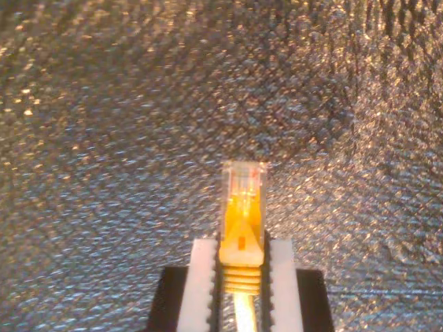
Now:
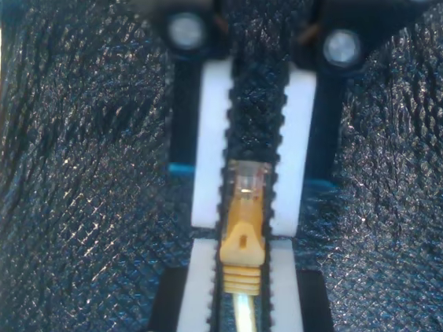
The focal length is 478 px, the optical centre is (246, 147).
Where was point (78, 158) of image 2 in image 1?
out of view
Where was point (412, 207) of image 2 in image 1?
[372, 121]
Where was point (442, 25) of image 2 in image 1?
out of view
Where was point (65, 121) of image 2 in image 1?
out of view
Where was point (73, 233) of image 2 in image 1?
out of view
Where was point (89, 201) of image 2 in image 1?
out of view
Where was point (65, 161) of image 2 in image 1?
out of view
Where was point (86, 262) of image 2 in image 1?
out of view
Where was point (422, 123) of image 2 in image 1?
[395, 17]
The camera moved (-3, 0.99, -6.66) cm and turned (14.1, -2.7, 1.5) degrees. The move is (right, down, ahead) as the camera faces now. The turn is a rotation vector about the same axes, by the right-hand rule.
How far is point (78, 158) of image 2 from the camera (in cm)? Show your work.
Match in image 1: out of view, so can't triangulate
Depth ≈ 38.5 cm
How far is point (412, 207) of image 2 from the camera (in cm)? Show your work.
Match in image 1: (372, 121)
Lens distortion: small
With the camera's turn undone = (372, 121) rotated by (-14.1, 2.7, -1.5) degrees = (400, 237)
Shift in y = 237 − 207 = 30 px
Pixels from centre = 237 − 147 = 90 px
Depth = (focal length × move down − pixels from centre × move ahead) ÷ shift = (478 × 0.99 − 90 × (-6.66)) ÷ 30 = (473.22 − (-599.4)) ÷ 30 = 1072.62 ÷ 30 = 35.8 cm
